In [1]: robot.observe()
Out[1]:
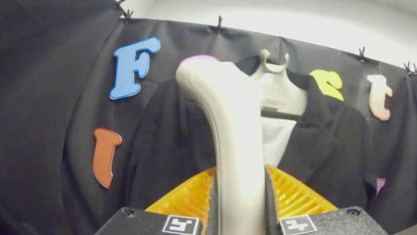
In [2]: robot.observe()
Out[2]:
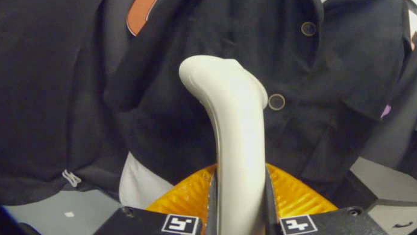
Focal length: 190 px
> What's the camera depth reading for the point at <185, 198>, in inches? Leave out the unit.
4.0
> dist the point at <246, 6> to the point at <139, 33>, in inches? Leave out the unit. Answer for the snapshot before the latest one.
44.6
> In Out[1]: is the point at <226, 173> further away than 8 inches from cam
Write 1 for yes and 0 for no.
0
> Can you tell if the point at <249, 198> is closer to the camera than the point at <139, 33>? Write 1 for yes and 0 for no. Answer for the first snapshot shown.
1
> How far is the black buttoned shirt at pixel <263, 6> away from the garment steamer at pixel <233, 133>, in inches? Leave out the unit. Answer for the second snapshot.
8.1
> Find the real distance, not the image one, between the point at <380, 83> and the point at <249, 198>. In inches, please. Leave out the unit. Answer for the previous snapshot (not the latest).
42.1
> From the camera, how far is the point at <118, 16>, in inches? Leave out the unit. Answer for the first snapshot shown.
34.6
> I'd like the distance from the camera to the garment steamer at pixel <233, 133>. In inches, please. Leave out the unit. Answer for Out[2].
4.9
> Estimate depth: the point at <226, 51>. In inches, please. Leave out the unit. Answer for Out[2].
8.7
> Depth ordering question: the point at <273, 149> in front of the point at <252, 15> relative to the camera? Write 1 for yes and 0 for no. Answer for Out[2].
0
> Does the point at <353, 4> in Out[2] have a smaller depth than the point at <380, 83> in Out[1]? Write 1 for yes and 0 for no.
1
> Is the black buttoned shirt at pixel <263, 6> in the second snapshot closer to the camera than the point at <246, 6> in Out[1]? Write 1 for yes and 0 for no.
1
